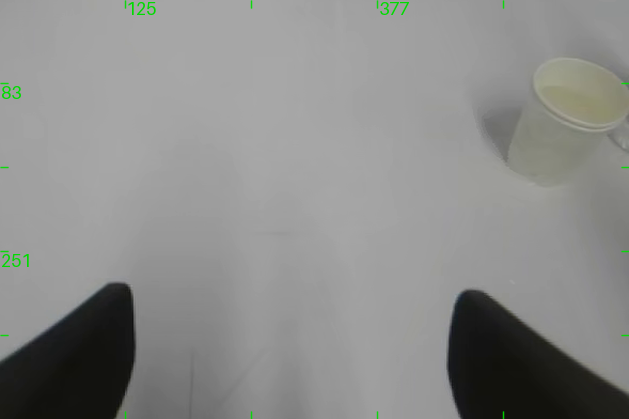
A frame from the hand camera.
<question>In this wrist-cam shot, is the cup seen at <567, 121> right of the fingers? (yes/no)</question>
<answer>yes</answer>
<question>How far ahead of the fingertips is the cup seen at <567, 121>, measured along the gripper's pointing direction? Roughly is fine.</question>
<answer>26 cm</answer>
